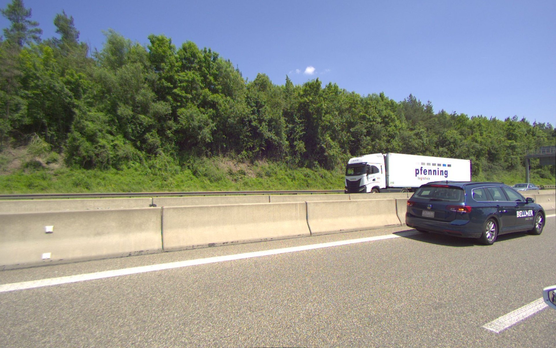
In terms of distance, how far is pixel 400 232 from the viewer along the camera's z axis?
7.63m

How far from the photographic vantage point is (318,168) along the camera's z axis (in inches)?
1692

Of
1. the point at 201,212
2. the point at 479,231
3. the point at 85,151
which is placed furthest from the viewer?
the point at 85,151

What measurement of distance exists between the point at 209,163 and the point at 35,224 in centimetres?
2920

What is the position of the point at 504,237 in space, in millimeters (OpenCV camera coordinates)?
(5627, 1488, 7154)

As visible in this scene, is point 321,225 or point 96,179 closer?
point 321,225

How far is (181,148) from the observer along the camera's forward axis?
34672 millimetres

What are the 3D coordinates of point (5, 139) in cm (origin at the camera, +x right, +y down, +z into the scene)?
(-2653, -336, 2756)

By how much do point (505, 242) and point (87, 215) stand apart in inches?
346

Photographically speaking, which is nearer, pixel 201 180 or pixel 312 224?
pixel 312 224

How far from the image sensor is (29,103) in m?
28.2

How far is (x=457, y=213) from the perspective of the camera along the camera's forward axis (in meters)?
6.36

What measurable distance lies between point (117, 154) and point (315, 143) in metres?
28.3

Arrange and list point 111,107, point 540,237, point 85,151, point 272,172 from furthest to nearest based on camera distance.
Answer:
point 272,172
point 111,107
point 85,151
point 540,237

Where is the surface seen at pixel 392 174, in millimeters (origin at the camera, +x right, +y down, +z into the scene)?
(10105, -145, 25713)

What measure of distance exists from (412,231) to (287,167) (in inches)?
1311

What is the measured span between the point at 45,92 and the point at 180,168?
15361 millimetres

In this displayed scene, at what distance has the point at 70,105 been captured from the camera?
29.1m

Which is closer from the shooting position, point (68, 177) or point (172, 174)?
point (68, 177)

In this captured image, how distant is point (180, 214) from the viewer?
5.86m

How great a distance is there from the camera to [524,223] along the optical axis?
7.77 metres

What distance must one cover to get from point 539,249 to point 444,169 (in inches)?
1043

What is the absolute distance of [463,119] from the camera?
6957cm
